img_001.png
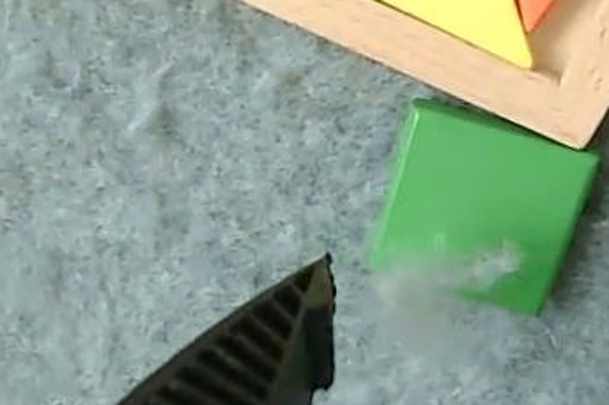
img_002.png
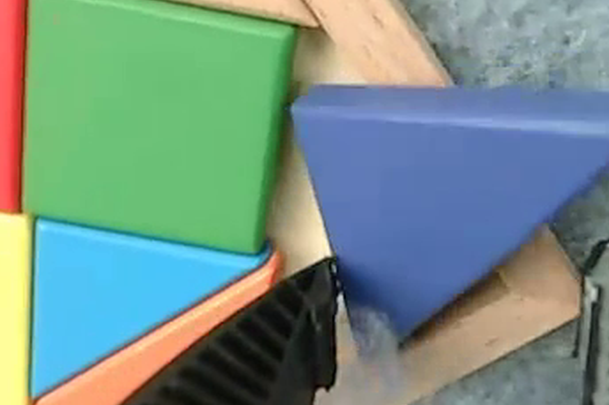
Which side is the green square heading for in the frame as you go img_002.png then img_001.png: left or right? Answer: right
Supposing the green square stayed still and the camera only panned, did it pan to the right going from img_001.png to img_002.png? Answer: yes
